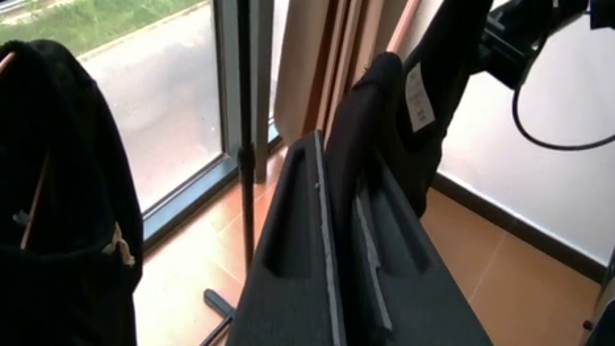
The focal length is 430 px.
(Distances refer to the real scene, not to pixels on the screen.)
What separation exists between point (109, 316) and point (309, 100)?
3.198 feet

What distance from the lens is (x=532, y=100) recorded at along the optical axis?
133.9cm

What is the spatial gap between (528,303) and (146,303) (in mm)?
1293

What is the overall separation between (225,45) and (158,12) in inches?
8.36

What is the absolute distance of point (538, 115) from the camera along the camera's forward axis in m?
1.358

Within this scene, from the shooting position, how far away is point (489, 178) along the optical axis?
161.9 centimetres

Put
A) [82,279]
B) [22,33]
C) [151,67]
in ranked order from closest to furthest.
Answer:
[82,279]
[22,33]
[151,67]

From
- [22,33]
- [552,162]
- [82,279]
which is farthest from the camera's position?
[552,162]

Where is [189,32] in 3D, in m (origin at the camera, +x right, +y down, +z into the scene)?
(-0.295, -0.353, 1.056)

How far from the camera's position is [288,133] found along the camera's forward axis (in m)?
1.427

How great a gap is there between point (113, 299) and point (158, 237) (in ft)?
3.466

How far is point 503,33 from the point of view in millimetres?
438

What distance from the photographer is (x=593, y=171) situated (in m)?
1.365

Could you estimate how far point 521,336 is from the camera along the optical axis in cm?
140.6

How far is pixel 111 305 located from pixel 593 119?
4.492 feet

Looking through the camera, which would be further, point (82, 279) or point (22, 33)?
point (22, 33)

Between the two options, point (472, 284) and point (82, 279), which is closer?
point (82, 279)

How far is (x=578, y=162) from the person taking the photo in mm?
1372

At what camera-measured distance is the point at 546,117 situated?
4.429 ft

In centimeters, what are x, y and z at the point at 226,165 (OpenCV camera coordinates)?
(-31.3, -3.1, 164.8)

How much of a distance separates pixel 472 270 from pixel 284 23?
3.556 feet

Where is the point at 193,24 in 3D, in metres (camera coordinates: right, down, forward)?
(-0.283, -0.370, 1.047)

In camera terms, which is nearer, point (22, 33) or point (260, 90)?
point (22, 33)
